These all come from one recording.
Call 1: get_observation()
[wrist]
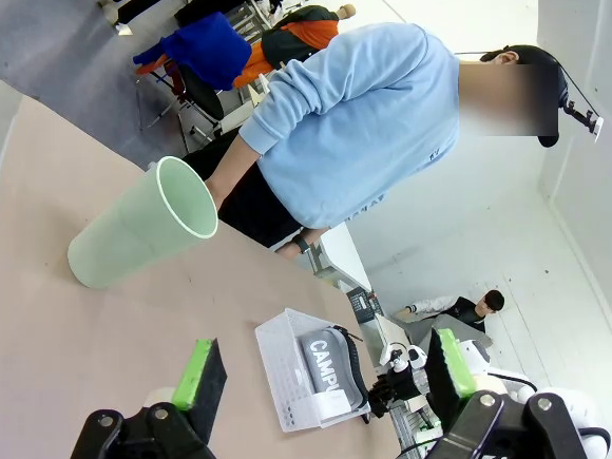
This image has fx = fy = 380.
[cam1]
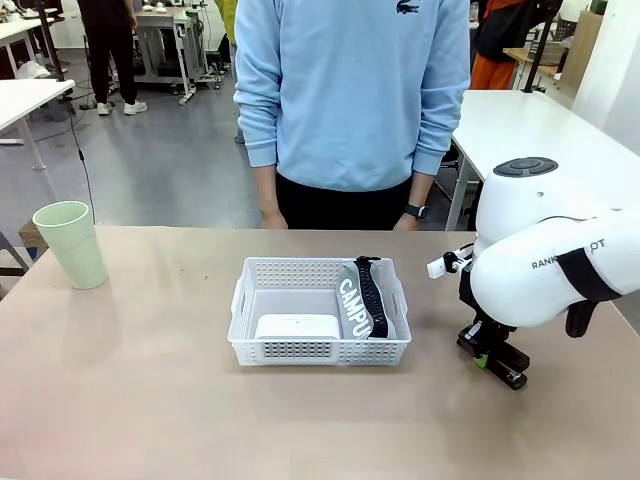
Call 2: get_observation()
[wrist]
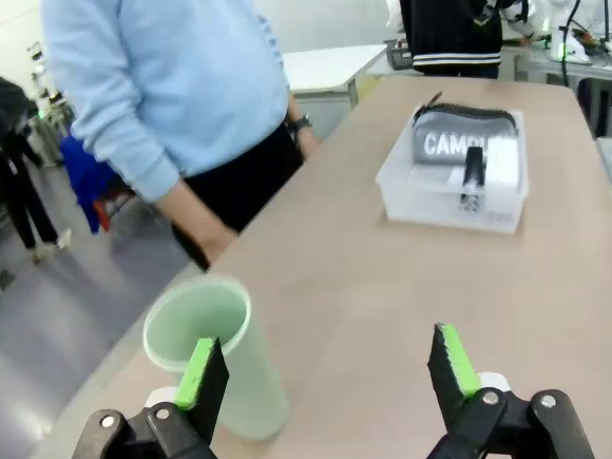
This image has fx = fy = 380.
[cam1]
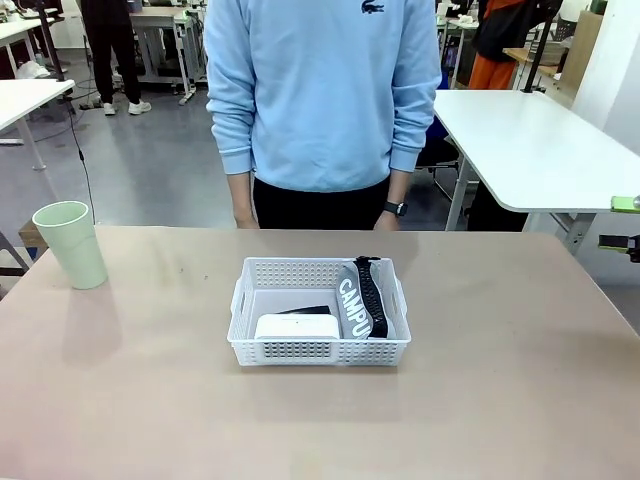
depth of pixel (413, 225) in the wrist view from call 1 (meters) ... 3.84
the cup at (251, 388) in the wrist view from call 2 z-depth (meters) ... 0.28
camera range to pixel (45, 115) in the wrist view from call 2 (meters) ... 3.71
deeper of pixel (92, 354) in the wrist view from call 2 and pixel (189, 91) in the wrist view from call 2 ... pixel (92, 354) in the wrist view from call 2
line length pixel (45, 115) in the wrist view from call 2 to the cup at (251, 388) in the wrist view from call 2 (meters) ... 4.86
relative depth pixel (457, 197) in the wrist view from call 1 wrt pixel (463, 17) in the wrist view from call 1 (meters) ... 0.66
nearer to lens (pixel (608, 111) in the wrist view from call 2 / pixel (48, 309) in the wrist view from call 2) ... pixel (608, 111) in the wrist view from call 2
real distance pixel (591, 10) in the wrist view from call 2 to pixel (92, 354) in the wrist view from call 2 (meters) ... 3.56
